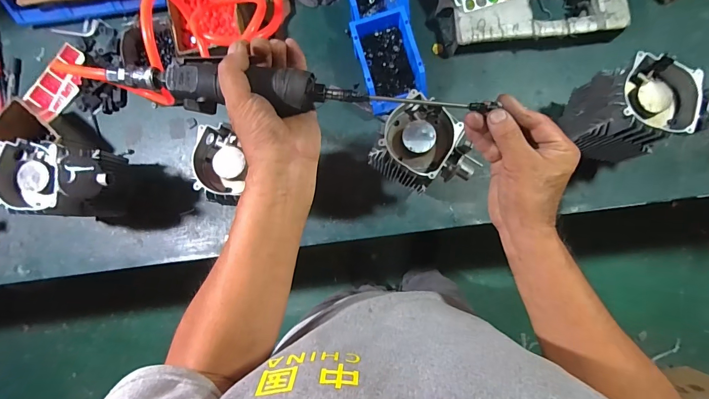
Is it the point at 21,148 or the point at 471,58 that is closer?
the point at 21,148

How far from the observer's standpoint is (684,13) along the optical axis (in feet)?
2.499

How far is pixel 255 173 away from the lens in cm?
33.6

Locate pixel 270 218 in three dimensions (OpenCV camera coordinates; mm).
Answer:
(-80, 18, 339)

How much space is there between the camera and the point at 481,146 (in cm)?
39.4

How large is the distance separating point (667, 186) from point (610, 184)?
120mm

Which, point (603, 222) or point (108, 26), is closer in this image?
point (108, 26)

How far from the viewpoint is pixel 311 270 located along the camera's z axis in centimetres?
140.1

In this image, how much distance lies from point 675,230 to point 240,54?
67.85 inches

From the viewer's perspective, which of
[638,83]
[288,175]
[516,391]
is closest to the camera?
[516,391]

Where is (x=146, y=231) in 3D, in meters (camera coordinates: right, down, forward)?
(-0.451, 0.068, 0.774)

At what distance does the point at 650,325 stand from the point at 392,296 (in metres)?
1.505

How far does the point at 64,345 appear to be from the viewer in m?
1.503

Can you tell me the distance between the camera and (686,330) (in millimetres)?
1346

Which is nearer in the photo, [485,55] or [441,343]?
[441,343]

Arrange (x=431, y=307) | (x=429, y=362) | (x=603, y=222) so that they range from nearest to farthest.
1. (x=429, y=362)
2. (x=431, y=307)
3. (x=603, y=222)

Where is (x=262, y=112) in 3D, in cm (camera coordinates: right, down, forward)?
(-8.4, -7.9, 32.7)

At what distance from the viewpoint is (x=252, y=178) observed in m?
0.338

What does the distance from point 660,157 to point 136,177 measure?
3.570 ft

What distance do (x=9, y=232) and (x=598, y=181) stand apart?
127.0cm

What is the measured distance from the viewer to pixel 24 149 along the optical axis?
0.591m

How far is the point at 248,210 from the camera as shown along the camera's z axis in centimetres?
33.9

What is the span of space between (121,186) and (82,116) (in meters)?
0.203
